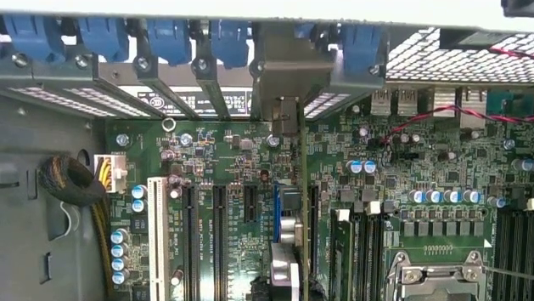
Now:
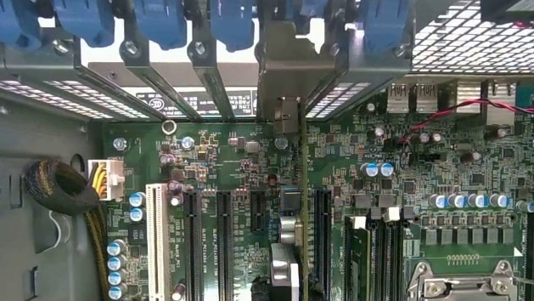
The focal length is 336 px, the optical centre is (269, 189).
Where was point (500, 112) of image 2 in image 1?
[471, 118]
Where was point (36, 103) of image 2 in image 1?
[49, 104]
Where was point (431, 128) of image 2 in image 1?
[412, 129]
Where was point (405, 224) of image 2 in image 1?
[385, 217]
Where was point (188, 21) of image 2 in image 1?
[193, 41]
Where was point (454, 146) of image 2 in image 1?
[432, 146]
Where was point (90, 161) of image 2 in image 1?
[96, 156]
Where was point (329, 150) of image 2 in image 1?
[318, 148]
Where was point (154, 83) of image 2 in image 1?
[160, 91]
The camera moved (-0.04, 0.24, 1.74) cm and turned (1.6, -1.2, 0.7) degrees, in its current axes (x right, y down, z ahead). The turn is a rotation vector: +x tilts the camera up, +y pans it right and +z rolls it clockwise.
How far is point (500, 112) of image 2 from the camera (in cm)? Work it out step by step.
Match in image 1: (471, 118)
Lens distortion: small
Without the rotation = (471, 118) rotated by (-1.6, 1.2, -0.7) degrees = (479, 124)
Parallax in x = 479 - 500 = -21 px
Pixels from centre = 479 - 269 = 210 px
Depth = (focal length · move right - pixels from centre · move ahead) / parallax = (336 · (-0.04) - 210 · 1.74) / (-21) = (-13.44 - 365.4) / (-21) = -378.84 / (-21) = 18.0 cm
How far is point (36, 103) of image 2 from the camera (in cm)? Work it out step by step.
Match in image 1: (49, 104)
Lens distortion: small
Without the rotation = (49, 104) rotated by (-1.6, 1.2, -0.7) degrees = (59, 118)
Parallax in x = 59 - 36 = 23 px
Pixels from centre = 59 - 269 = -210 px
Depth = (focal length · move right - pixels from centre · move ahead) / parallax = (336 · (-0.04) - (-210) · 1.74) / 23 = (-13.44 - (-365.4)) / 23 = 351.96 / 23 = 15.3 cm
